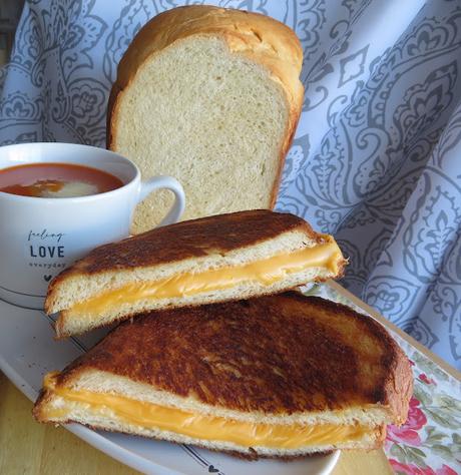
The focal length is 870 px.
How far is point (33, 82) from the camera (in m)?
0.674
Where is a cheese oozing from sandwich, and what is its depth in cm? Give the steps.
Pixel: (197, 421)
Opposite edges: (47, 406), (369, 433)
Size in pixels = √((369 − 47)² + (433 − 406)²) = 323 px
Actual size ≈ 13.0 cm
Distance from the camera = focal length × actual size / size in pixels = 870 × 13.0 / 323 = 35.0 cm
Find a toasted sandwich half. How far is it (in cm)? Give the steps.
Pixel: (241, 379)
Opposite edges: (45, 382), (409, 376)
Size in pixels = √((409 − 45)² + (382 − 376)²) = 364 px
Actual size ≈ 14.9 cm
Distance from the camera = focal length × actual size / size in pixels = 870 × 14.9 / 364 = 35.6 cm
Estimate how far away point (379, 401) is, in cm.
34.8
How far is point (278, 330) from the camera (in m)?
0.389
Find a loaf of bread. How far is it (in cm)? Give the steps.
Pixel: (207, 107)
Opposite edges: (183, 217), (229, 9)
Size in pixels = √((229 − 183)² + (217 − 9)²) = 213 px
Actual size ≈ 13.2 cm
Distance from the camera = focal length × actual size / size in pixels = 870 × 13.2 / 213 = 53.9 cm
